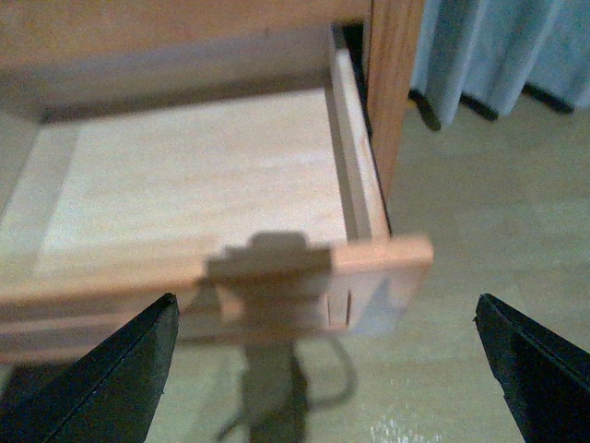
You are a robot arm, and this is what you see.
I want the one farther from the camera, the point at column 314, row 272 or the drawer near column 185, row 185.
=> Probably the drawer near column 185, row 185.
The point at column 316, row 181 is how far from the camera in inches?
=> 13.4 inches from the camera.
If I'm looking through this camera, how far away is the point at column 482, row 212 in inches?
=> Approximately 25.5 inches.
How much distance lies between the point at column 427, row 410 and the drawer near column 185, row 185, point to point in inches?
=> Best guess: 17.2 inches.
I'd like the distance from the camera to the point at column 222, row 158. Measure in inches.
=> Close to 14.6 inches.
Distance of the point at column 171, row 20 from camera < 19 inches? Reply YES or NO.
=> YES
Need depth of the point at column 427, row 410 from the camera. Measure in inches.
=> Somewhere near 19.8 inches.
